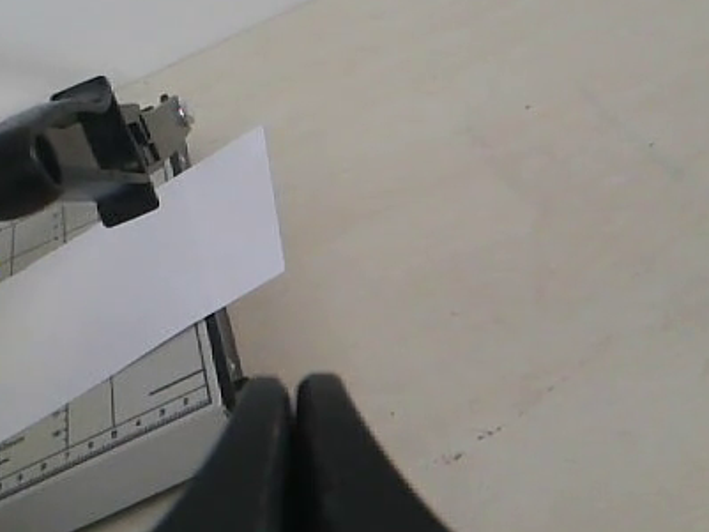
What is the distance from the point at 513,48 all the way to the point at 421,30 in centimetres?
7.0

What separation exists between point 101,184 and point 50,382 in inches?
6.23

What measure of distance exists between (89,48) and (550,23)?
1.025ft

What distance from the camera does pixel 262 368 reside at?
38.1 centimetres

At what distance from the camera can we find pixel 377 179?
0.45 metres

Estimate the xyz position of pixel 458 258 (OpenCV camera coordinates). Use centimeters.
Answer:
(4.6, -0.3, 38.8)

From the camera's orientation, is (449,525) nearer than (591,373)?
Yes

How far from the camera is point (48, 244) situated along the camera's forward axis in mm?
438

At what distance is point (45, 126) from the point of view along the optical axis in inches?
7.76

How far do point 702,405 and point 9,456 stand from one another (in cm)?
25.5

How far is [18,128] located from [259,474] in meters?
0.13

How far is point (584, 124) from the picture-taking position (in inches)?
16.63

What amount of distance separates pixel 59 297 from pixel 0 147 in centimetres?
23.4

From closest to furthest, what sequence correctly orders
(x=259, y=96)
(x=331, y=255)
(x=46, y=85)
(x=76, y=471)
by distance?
(x=76, y=471) < (x=331, y=255) < (x=259, y=96) < (x=46, y=85)

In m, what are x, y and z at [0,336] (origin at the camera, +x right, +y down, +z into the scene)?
(-0.163, 0.033, 0.396)

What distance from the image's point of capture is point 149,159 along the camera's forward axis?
0.999ft

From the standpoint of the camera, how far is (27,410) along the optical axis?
1.170 feet

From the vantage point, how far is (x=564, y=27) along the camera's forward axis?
1.585 ft

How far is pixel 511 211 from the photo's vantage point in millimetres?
398

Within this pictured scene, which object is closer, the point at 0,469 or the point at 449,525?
the point at 449,525

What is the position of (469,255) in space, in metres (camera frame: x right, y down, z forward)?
(0.050, -0.005, 0.388)

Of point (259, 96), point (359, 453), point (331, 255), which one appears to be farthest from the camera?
point (259, 96)
